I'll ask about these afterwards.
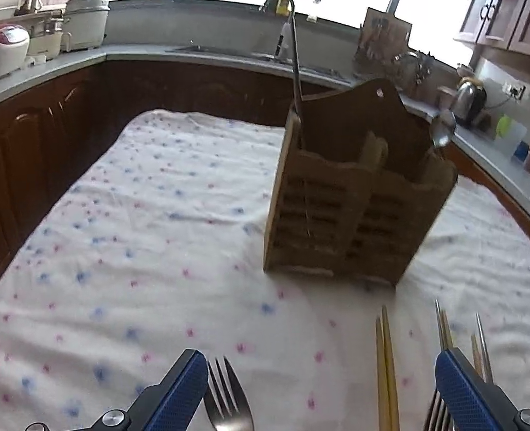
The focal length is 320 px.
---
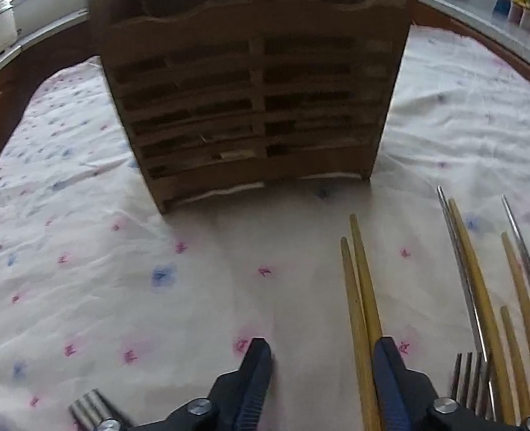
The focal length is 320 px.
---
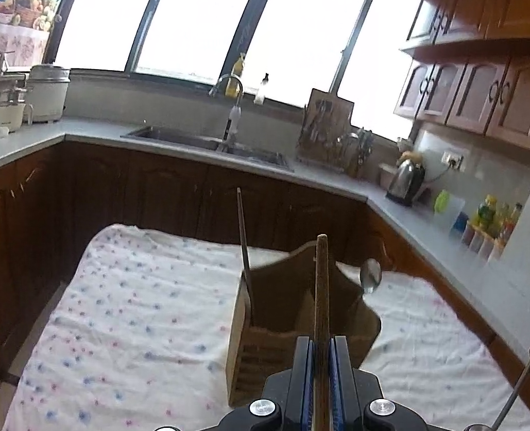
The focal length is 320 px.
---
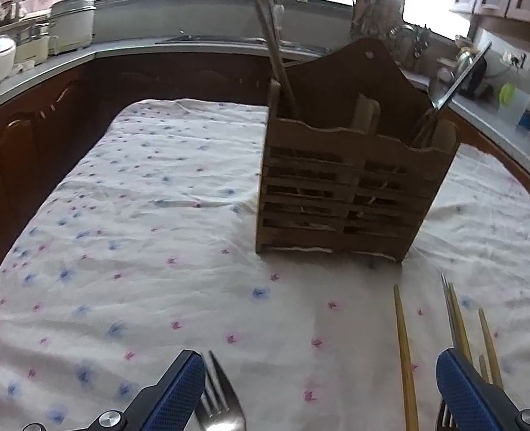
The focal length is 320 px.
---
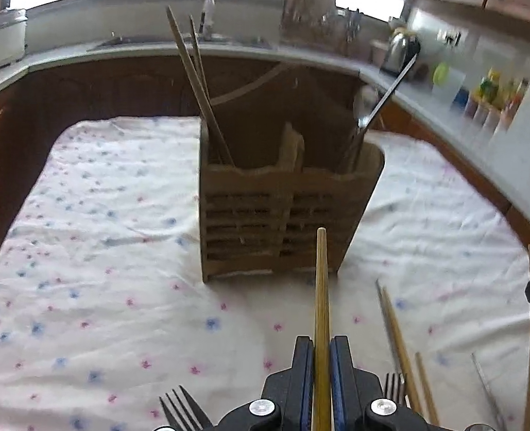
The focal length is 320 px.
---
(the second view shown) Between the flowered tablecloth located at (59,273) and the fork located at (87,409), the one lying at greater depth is the flowered tablecloth.
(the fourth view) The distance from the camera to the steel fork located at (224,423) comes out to 15.0 cm.
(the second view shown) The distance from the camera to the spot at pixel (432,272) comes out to 15.2 cm.
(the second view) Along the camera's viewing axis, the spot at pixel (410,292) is 14.6 cm out.
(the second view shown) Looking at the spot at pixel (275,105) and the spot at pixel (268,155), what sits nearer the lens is the spot at pixel (275,105).
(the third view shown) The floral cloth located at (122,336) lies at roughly 36.9 cm from the camera.
